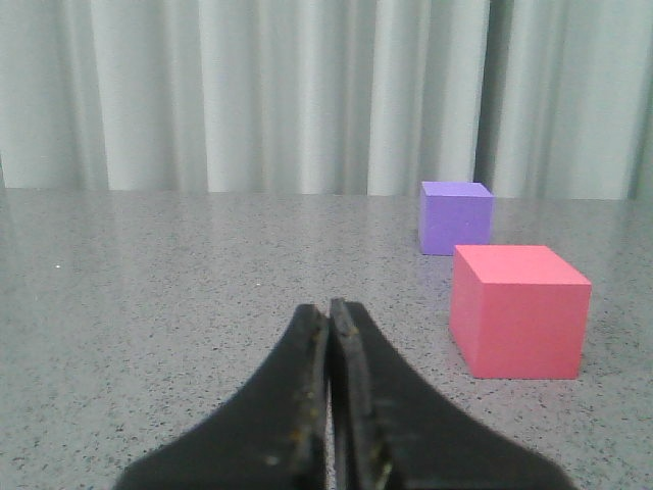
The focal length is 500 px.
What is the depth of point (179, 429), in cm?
24.9
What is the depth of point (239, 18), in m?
0.67
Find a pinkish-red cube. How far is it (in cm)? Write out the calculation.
Location: (520, 300)
Edge pixels: (451, 310), (587, 313)
Span in pixels = √((587 − 451)² + (313 − 310)²) = 136 px
Actual span ≈ 8.1 cm
Distance = focal length × actual span ÷ span in pixels = 500 × 8.1 ÷ 136 = 29.8 cm
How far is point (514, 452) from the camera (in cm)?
6.2
